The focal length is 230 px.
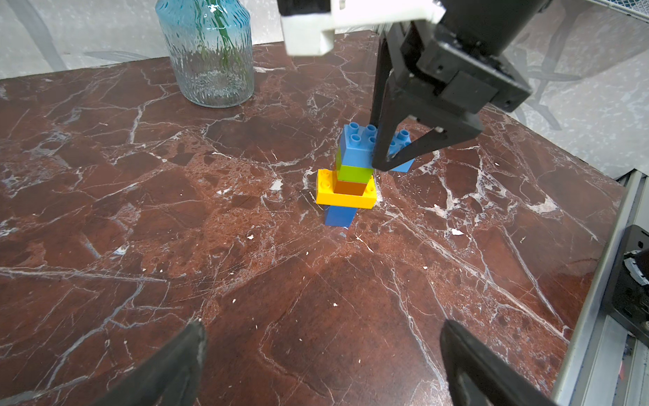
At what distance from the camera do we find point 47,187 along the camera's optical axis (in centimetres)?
25.7

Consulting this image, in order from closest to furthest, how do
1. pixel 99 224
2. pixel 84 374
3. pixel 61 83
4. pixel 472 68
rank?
pixel 472 68
pixel 84 374
pixel 99 224
pixel 61 83

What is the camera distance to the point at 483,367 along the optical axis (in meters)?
0.070

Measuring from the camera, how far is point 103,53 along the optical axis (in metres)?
0.418

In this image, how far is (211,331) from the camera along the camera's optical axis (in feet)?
0.677

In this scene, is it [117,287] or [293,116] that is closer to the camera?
[117,287]

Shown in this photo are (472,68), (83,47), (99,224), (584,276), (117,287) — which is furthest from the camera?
(83,47)

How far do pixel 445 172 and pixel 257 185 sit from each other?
29.7 cm

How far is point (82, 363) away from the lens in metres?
0.181

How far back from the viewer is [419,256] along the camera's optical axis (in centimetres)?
28.5

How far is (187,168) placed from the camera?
30.4 centimetres

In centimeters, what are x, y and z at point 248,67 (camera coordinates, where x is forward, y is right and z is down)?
(38.2, -12.4, -20.8)

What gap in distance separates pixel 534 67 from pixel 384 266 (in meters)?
0.621

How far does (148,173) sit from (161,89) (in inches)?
7.21

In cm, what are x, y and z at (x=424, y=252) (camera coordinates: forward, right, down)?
(28.9, 12.2, 5.6)

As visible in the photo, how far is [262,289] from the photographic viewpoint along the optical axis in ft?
0.766

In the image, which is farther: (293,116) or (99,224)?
(293,116)

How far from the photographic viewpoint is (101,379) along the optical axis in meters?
0.177

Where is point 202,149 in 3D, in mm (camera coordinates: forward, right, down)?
(326, -171, -70)

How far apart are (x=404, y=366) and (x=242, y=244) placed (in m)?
0.193

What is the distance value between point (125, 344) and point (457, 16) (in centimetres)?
31.5

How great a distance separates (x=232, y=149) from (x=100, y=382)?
0.257m

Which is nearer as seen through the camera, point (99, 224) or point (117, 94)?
point (99, 224)
